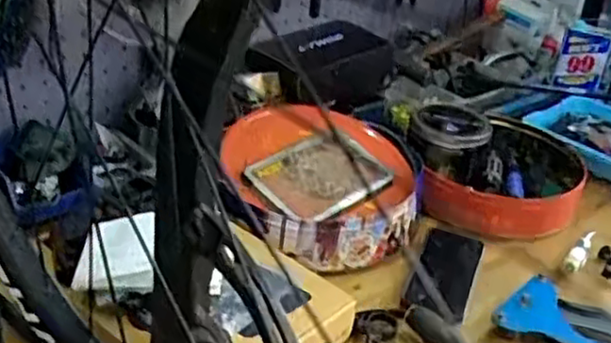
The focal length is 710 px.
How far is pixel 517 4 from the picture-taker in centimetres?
147.8

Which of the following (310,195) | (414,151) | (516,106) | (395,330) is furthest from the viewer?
(516,106)

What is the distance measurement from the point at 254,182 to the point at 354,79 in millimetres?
389

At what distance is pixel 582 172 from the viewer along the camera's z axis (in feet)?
3.796

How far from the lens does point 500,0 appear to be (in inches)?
60.52

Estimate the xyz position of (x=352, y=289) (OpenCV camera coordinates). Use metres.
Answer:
(0.058, 0.148, 0.884)

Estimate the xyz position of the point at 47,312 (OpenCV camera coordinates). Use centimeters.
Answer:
(-15.9, 8.7, 44.3)

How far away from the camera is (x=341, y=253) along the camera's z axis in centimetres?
88.9

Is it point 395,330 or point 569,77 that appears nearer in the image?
point 395,330

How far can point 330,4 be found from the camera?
4.011ft

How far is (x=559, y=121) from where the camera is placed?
1325 mm

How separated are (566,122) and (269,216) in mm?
714

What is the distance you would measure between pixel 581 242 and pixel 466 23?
0.611 meters

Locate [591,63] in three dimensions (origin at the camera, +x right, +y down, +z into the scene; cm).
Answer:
(56.0, -21.1, 138.0)

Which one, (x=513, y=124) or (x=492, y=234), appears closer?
(x=492, y=234)

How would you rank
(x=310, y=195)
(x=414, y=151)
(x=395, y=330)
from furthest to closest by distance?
(x=414, y=151), (x=310, y=195), (x=395, y=330)

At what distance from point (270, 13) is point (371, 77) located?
20.5 centimetres

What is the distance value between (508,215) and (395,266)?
0.670ft

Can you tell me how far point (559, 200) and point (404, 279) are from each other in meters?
0.297

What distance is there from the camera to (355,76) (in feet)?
4.009

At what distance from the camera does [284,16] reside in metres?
1.174

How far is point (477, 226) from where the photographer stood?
39.42 inches

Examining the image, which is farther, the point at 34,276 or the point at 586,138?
the point at 586,138
